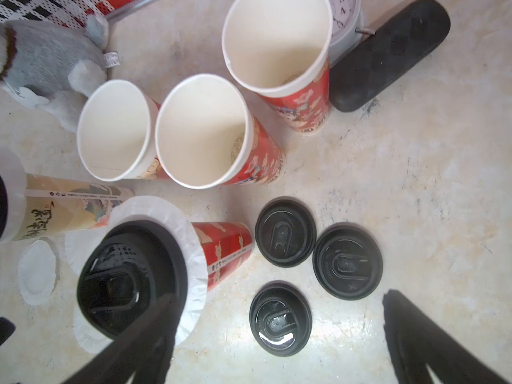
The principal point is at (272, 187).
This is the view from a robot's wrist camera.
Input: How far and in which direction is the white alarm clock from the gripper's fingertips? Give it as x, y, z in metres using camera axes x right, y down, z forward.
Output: 0.087, -0.239, 0.186
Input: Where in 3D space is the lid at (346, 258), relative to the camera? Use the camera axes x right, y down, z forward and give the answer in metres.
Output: 0.088, 0.088, 0.289
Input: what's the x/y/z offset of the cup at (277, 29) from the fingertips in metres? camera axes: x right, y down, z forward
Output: -0.002, -0.181, 0.107
